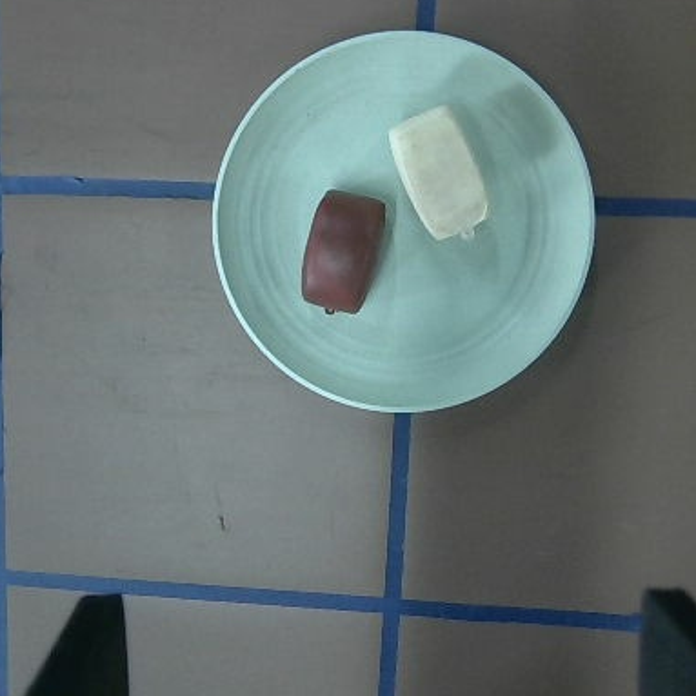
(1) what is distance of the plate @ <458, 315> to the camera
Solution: The plate @ <458, 315> sits about 467 millimeters away.
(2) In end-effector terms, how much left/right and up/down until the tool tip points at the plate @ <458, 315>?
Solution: 69 millimeters right and 22 millimeters up.
